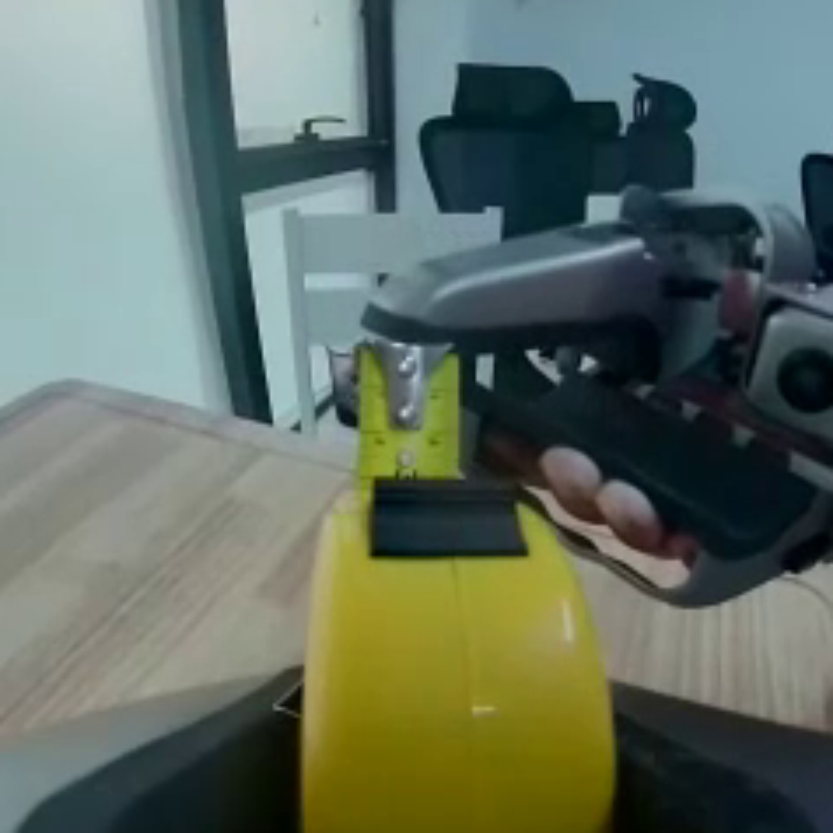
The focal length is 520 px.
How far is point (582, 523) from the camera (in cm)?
13.4
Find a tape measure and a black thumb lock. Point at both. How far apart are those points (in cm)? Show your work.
Tape measure: at (460, 729), depth ≈ 6.5 cm
Black thumb lock: at (449, 526), depth ≈ 8.8 cm
Difference in the image plane ≈ 2.4 cm
Depth difference = 8.8 − 6.5 = 2.3 cm
Total distance = √(difference in the image plane² + depth difference²) = √(2.4² + 2.3²) = 3.3 cm
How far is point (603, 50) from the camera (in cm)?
199.2
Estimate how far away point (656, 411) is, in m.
0.15
